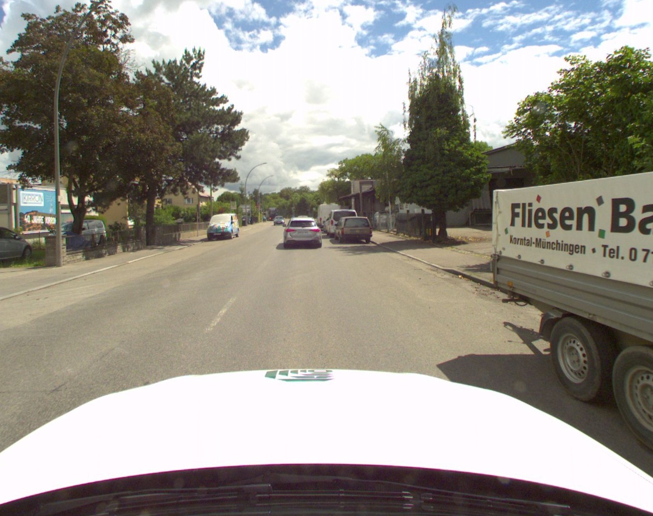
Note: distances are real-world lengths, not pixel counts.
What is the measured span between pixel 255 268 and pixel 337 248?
24.8ft

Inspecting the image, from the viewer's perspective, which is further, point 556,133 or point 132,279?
point 556,133

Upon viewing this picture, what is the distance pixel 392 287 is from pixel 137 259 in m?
11.8

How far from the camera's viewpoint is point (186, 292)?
27.7 feet

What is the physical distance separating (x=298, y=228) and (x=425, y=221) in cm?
684

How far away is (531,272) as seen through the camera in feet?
13.5

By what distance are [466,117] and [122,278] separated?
1699 cm

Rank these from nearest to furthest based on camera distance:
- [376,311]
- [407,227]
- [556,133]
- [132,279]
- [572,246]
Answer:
[572,246]
[376,311]
[132,279]
[556,133]
[407,227]

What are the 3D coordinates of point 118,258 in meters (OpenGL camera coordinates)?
(-8.81, -0.02, -16.83)

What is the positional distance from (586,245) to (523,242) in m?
0.88

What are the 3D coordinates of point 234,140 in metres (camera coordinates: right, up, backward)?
(-6.00, 7.46, -25.62)

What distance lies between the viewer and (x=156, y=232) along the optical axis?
23773 millimetres

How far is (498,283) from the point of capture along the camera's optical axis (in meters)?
4.90

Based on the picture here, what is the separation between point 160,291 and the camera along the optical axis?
28.2 ft

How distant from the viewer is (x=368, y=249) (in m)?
18.7

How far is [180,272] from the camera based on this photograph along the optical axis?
11.7 metres

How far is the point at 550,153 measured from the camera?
12062mm

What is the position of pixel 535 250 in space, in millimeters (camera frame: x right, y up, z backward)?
(1928, 83, -4077)

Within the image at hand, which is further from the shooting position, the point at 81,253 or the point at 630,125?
the point at 81,253

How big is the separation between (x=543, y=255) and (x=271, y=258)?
39.0ft

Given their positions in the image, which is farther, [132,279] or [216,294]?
[132,279]

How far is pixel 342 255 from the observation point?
15.6 meters

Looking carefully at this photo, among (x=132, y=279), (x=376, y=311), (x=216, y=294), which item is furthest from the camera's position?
(x=132, y=279)
